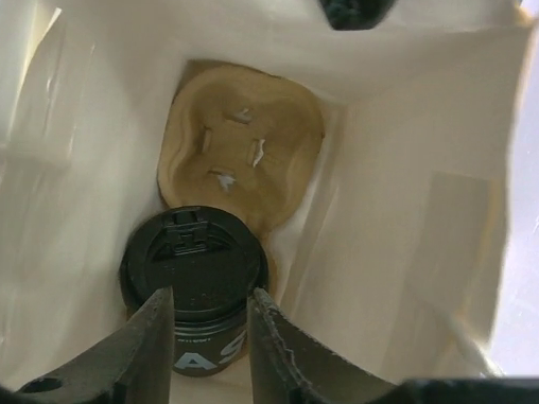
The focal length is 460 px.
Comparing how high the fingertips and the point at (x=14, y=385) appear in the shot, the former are higher.
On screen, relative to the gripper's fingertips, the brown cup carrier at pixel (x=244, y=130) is higher.
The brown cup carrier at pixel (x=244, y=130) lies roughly 15 centimetres from the fingertips.
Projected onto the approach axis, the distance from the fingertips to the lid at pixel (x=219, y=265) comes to 6 centimetres.
